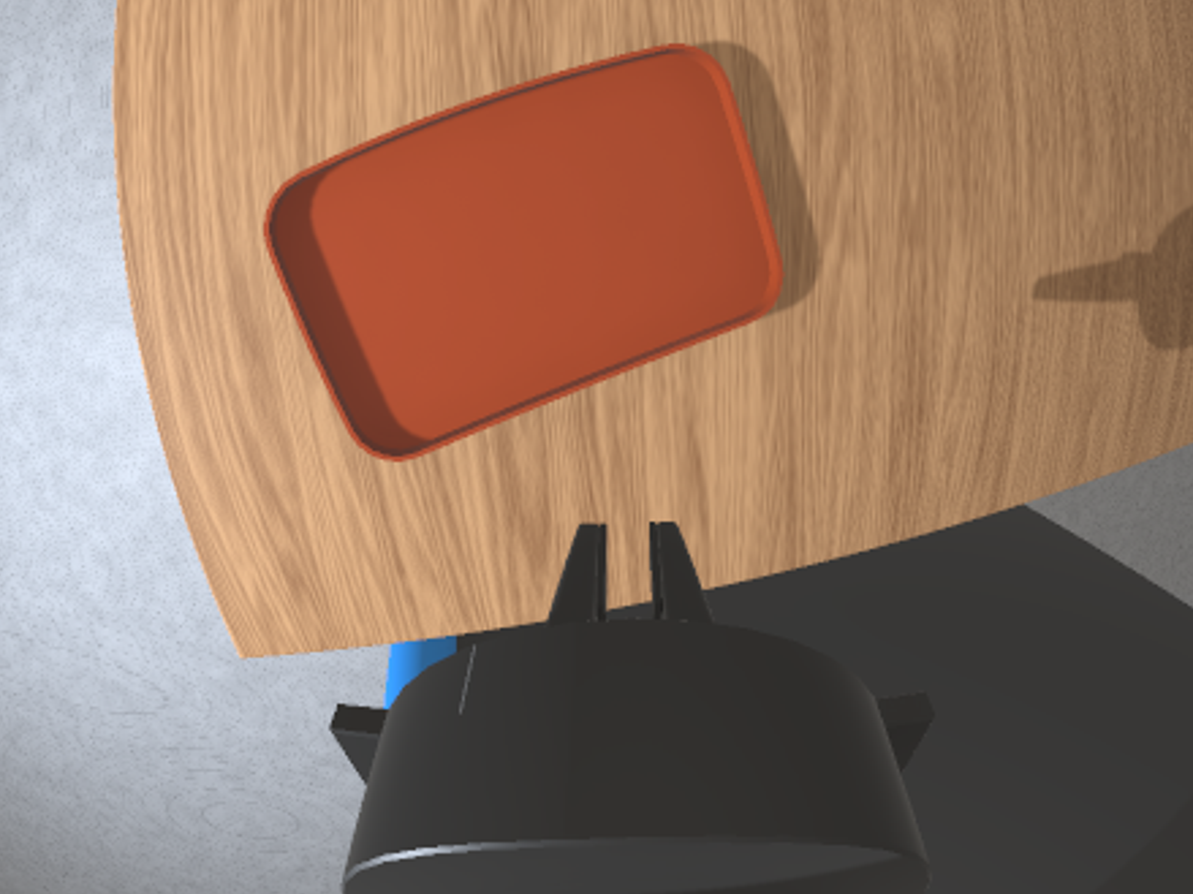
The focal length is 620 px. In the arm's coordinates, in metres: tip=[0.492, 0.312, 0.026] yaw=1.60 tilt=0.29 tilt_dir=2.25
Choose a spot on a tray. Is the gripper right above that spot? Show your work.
Tray: at (525, 245)
Going straight down, the gripper lands at: (559, 403)
Error right in the picture ≈ -0.010 m
Error up in the picture ≈ 0.064 m
Picture right, in the arm's axes = (cos(yaw), sin(yaw)) = (cos(1.60), sin(1.60)) = (-0.029, 1.000)
Picture up, in the arm's axes = (-sin(yaw), cos(yaw)) = (-1.000, -0.029)
Move = error right × picture right + error up × picture up = -0.010 × (-0.029, 1.000) + 0.064 × (-1.000, -0.029) = (-0.064, -0.012) m
Goal = tip + move = (0.492, 0.312) + (-0.064, -0.012) = (0.428, 0.300) m
Distance to move = √((-0.064)² + (-0.012)²) = 0.065 m
Lined up (within 0.02 m)? 0.065 ≥ 0.02, so no
